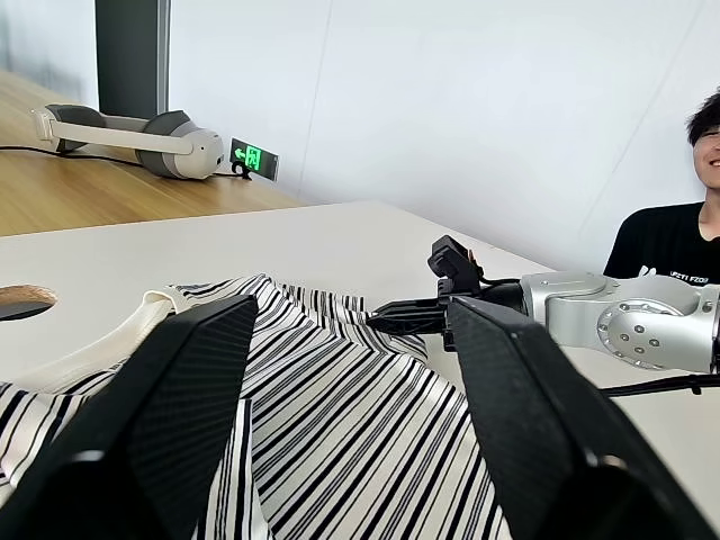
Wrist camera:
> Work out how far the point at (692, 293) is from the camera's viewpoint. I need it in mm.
247 millimetres
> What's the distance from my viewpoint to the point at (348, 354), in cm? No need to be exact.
29 centimetres
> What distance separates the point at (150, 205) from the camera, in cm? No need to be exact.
48 centimetres
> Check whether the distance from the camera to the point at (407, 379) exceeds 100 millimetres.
Yes
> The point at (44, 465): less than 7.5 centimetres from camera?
Yes
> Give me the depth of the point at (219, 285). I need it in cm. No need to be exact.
33 centimetres
